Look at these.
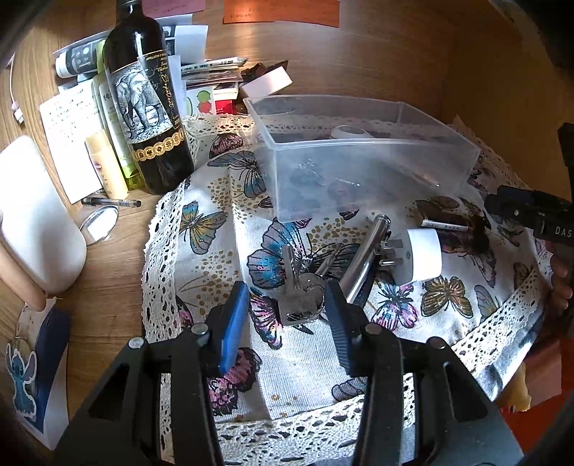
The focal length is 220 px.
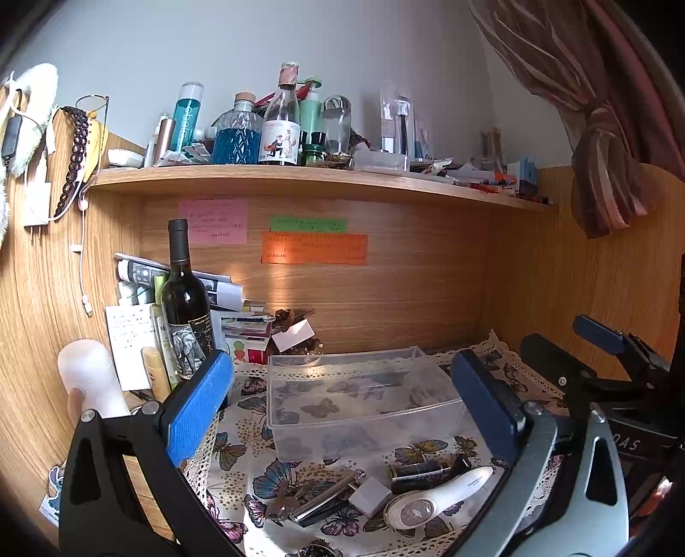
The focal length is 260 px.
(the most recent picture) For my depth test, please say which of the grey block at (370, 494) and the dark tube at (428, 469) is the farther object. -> The dark tube
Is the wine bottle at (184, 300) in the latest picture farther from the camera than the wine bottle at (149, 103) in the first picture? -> Yes
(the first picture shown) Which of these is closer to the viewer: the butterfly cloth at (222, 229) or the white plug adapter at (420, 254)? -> The white plug adapter
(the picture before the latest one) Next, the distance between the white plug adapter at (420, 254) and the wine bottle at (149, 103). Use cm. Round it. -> 26 cm
